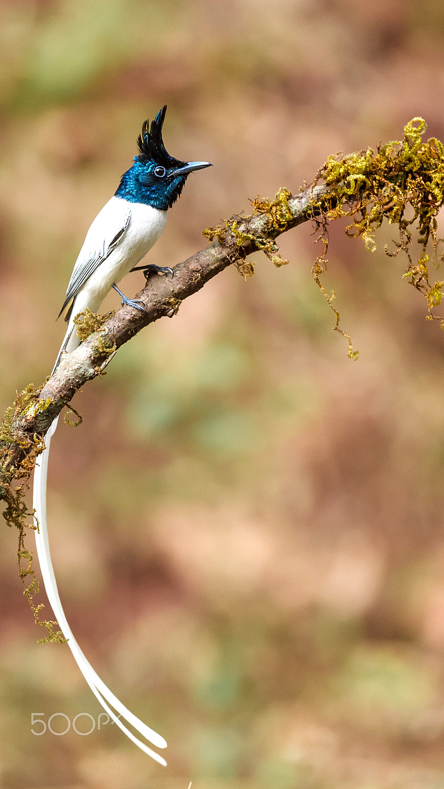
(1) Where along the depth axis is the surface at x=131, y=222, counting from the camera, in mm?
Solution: 586 millimetres
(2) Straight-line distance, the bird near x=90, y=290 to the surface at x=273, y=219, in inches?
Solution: 5.2 inches
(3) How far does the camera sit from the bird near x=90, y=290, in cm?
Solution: 59.8 centimetres
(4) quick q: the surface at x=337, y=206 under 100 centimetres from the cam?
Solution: yep
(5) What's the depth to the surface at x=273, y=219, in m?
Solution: 0.562 metres
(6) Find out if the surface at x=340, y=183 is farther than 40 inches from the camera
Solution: nope
